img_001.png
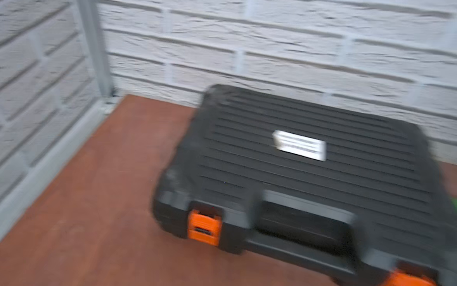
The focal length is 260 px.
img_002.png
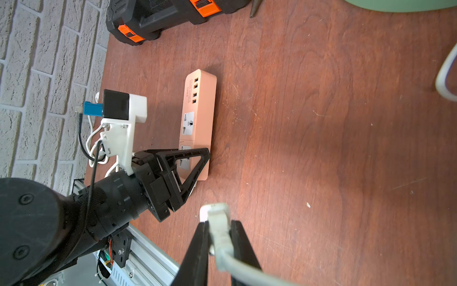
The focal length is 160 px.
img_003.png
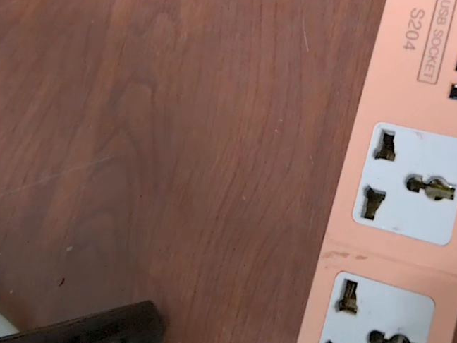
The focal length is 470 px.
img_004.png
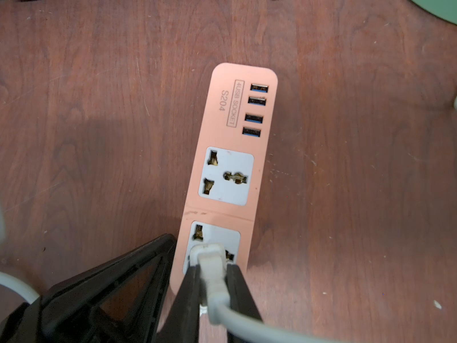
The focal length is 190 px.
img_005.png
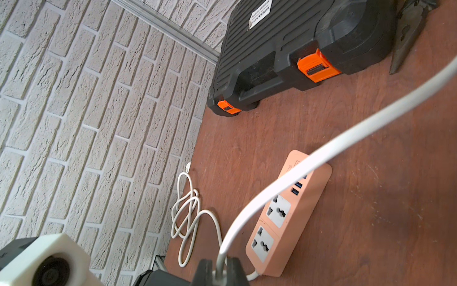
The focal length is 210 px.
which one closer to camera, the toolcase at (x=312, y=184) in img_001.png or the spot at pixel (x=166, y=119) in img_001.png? the toolcase at (x=312, y=184) in img_001.png
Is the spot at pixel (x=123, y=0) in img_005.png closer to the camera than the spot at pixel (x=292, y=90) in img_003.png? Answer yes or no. no
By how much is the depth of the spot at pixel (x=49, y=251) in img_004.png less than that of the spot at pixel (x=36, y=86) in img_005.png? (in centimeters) 39.0 cm
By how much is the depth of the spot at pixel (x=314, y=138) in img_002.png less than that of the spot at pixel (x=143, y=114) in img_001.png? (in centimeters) 33.5 cm
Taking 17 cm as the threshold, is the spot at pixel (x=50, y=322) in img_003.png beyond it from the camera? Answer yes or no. yes
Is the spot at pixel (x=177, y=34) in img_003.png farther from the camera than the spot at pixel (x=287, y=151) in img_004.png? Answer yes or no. yes
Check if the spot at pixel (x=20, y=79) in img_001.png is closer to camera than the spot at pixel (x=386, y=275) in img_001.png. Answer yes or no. no
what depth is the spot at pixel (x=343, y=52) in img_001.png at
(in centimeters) 49.0 cm
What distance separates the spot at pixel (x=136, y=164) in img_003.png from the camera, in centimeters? 24.4 cm
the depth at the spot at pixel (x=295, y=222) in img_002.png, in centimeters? 19.1 cm
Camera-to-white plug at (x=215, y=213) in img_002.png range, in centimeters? 9.3 cm
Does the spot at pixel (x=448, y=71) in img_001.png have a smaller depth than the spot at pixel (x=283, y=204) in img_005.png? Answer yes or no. no
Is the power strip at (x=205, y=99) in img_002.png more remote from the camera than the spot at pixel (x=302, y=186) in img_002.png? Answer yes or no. yes
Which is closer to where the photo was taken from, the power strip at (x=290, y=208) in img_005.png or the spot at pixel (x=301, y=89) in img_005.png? the power strip at (x=290, y=208) in img_005.png
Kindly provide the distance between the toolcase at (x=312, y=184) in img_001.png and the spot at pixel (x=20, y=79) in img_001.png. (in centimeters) 44.7 cm
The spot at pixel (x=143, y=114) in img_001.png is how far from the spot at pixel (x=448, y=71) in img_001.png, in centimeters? 53.5 cm
